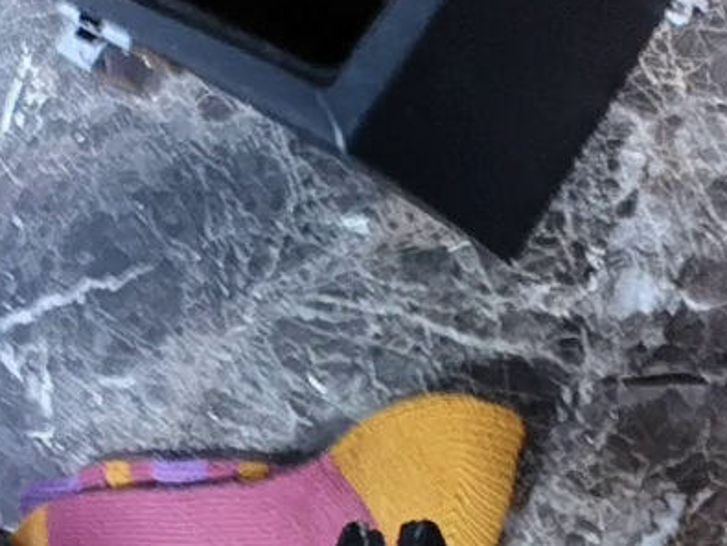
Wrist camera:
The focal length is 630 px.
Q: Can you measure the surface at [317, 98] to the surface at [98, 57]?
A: 0.051 metres
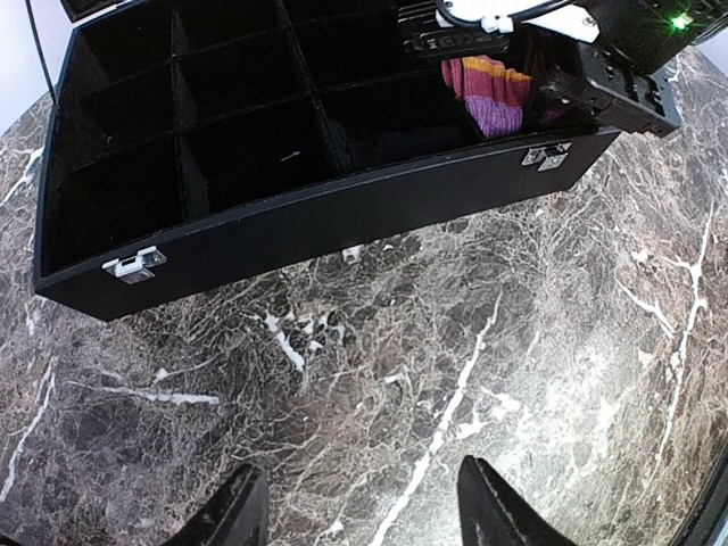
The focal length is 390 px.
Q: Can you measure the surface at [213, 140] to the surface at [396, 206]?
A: 0.121 metres
